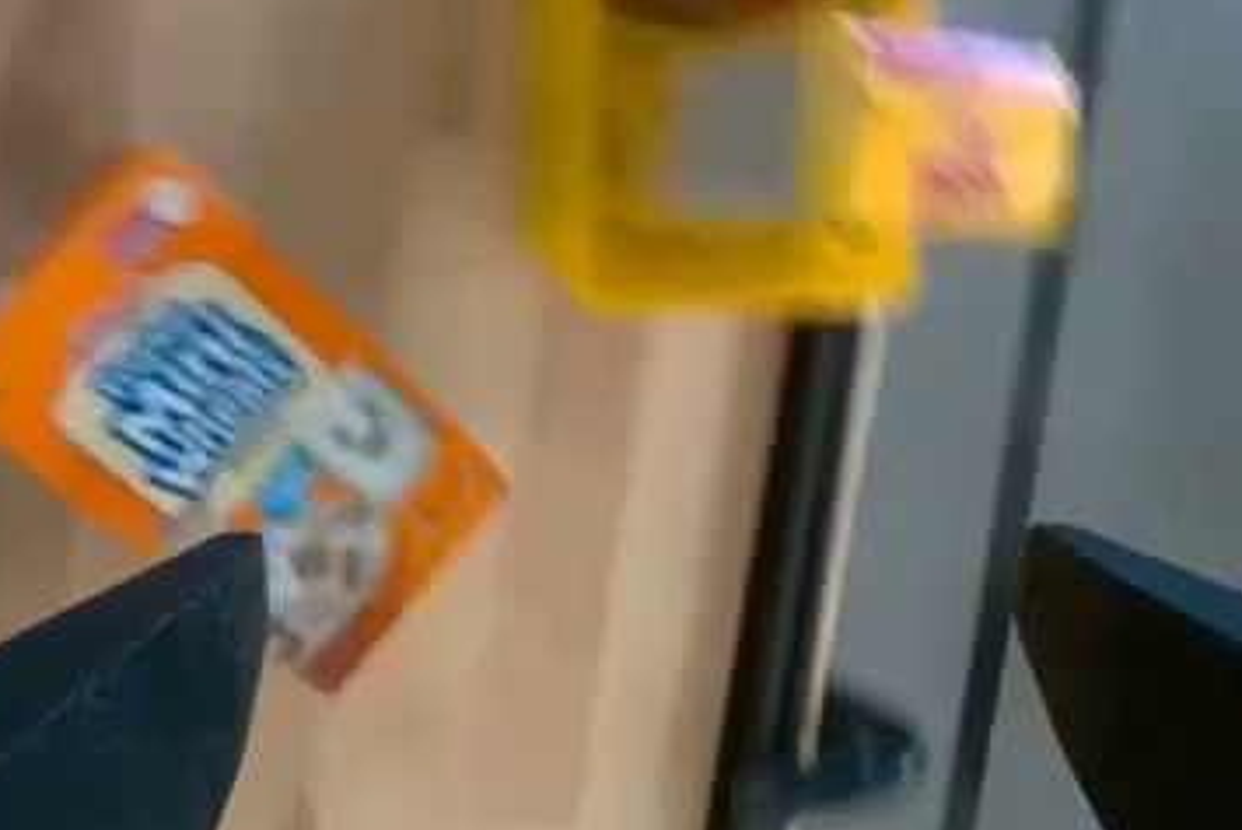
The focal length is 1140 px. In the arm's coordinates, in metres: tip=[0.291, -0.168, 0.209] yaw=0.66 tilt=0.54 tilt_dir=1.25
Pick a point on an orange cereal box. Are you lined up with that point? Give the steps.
Orange cereal box: at (162, 369)
Spot straight below the gripper: (271, 421)
Offset right in the image: about -0.024 m
Offset up in the image: about 0.013 m
Image right, in the arm's axes = (cos(yaw), sin(yaw)) = (cos(0.66), sin(0.66)) = (0.790, 0.613)
Image up, in the arm's axes = (-sin(yaw), cos(yaw)) = (-0.613, 0.790)
Move = offset right * image right + offset up * image up = -0.024 * (0.790, 0.613) + 0.013 * (-0.613, 0.790) = (-0.027, -0.004) m
Target = tip + move = (0.291, -0.168) + (-0.027, -0.004) = (0.264, -0.172) m
Distance to move = sqrt((-0.027)^2 + (-0.004)^2) = 0.027 m
Lined up (within 0.02 m)? 0.027 >= 0.02, so no
